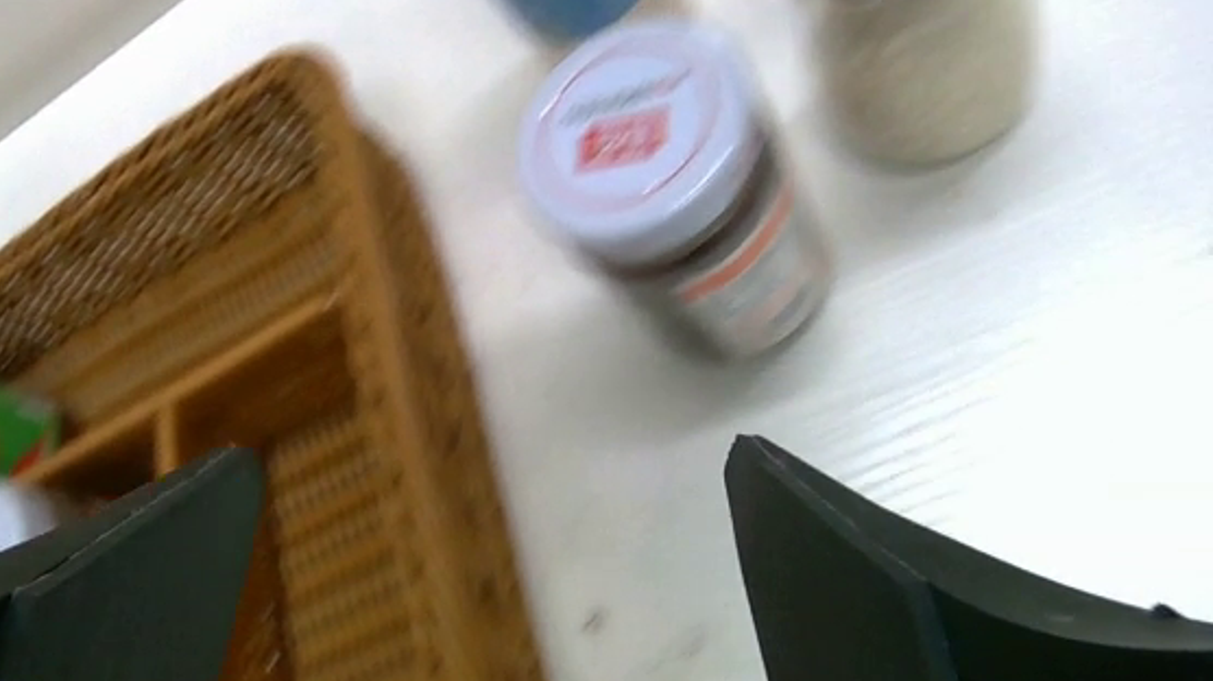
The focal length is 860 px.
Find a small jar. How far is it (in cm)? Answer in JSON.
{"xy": [653, 162], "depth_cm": 20.0}
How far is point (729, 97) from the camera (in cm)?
19.6
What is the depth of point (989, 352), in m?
0.24
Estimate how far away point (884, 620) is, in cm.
8.6
